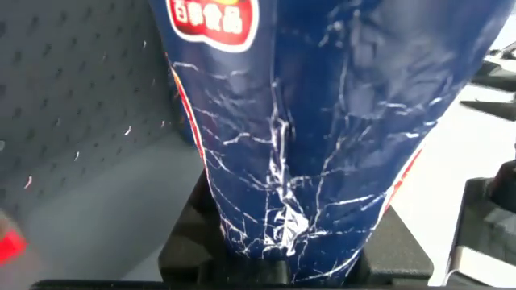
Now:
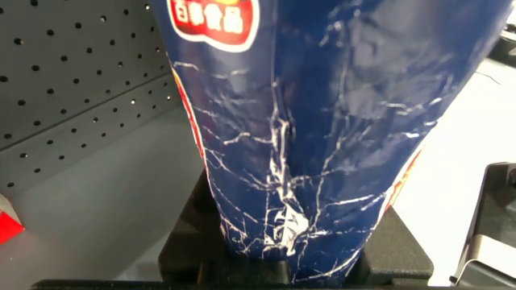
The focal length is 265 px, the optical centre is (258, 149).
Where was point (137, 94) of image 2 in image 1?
[133, 122]
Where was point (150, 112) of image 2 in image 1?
[146, 137]
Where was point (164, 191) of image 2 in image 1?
[156, 209]
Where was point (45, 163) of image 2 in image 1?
[47, 185]
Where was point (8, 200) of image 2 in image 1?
[14, 219]
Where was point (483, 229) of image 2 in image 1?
[464, 239]
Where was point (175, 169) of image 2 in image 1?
[167, 189]
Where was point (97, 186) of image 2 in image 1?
[95, 205]
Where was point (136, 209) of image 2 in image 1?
[131, 226]
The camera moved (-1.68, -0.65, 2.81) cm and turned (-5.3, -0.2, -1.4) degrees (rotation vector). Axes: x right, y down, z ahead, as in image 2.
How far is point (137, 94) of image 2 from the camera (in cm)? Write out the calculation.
Same point in image 1: (133, 122)
Lens distortion: small
Without the rotation = (133, 122) rotated by (5.3, 0.2, 1.4) degrees = (133, 94)
Shift in x = 133 − 137 = -4 px, too small to triangulate
Estimated depth ≈ 31.1 cm
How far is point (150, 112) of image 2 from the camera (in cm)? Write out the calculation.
Same point in image 1: (146, 137)
Lens distortion: small
Without the rotation = (146, 137) rotated by (5.3, 0.2, 1.4) degrees = (147, 110)
Shift in x = 147 − 150 = -3 px, too small to triangulate
Estimated depth ≈ 33.6 cm
